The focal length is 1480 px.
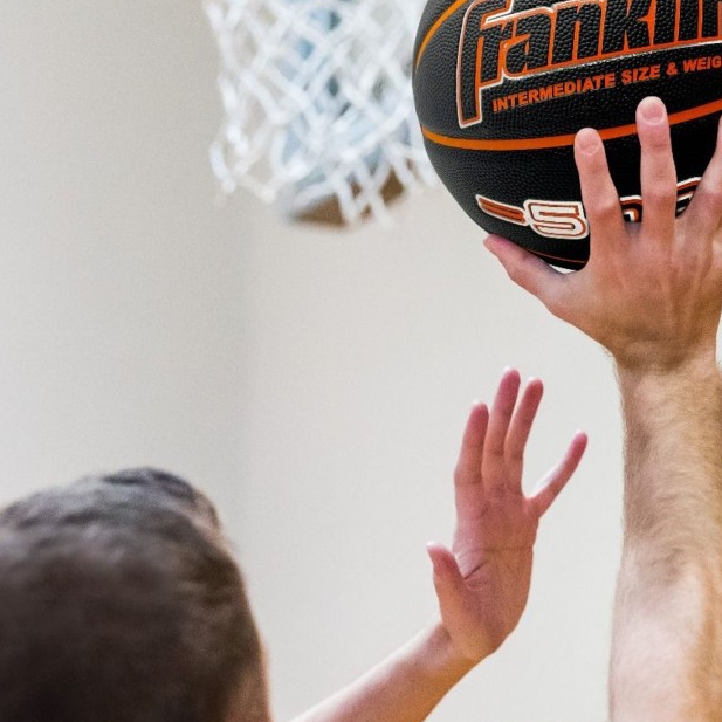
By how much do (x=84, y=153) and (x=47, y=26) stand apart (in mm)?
476

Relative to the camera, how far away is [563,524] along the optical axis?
13.4ft

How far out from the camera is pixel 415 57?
5.08 feet

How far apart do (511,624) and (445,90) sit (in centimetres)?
55

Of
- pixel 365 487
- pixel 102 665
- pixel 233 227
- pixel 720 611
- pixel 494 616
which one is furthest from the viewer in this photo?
pixel 233 227

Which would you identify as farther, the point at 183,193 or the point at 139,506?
the point at 183,193

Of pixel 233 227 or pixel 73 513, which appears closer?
pixel 73 513

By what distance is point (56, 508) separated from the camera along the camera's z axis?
3.08 feet

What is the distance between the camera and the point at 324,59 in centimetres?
366

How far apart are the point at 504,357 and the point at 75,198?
6.22ft

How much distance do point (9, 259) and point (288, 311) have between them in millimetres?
1009

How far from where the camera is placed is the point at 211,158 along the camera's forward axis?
5.75m

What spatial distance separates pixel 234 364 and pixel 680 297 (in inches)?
181

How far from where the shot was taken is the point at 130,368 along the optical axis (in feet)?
17.9

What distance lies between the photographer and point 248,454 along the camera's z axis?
18.4ft

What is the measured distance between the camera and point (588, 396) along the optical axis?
4.07 metres

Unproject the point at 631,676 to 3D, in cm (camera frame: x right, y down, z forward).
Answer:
(19, 23, 105)

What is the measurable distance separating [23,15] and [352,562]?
2309 millimetres

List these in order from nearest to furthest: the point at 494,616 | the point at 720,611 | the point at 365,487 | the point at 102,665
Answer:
1. the point at 102,665
2. the point at 720,611
3. the point at 494,616
4. the point at 365,487

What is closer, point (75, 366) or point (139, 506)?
point (139, 506)

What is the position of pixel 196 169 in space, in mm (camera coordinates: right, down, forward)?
(-632, -735, 5757)

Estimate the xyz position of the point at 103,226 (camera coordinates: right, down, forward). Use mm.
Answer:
(-944, -492, 5510)

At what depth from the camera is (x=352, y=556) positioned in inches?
195
